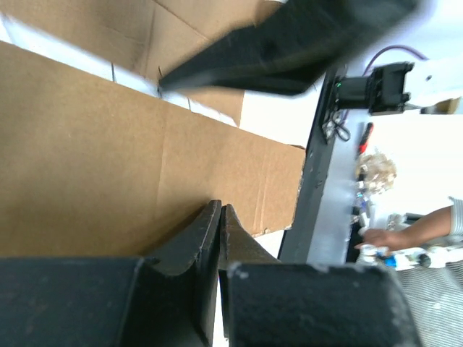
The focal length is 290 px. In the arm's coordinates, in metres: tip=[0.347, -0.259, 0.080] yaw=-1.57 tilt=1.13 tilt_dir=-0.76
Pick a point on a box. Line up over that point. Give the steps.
Box: pixel (110, 166)
Spot straight below the gripper: (208, 206)
Error right in the picture ≈ -0.055 m
Error up in the picture ≈ 0.028 m
Picture right, in the arm's axes = (cos(yaw), sin(yaw)) = (cos(-1.57), sin(-1.57)) = (0.001, -1.000)
Picture up, in the arm's axes = (-sin(yaw), cos(yaw)) = (1.000, 0.001)
Move = error right × picture right + error up × picture up = -0.055 × (0.001, -1.000) + 0.028 × (1.000, 0.001) = (0.028, 0.055) m
Goal = tip + move = (0.347, -0.259) + (0.028, 0.055) = (0.375, -0.204) m
Distance to move = √(0.028² + 0.055²) = 0.062 m
Lined up before moving (within 0.02 m)? 0.062 ≥ 0.02, so no
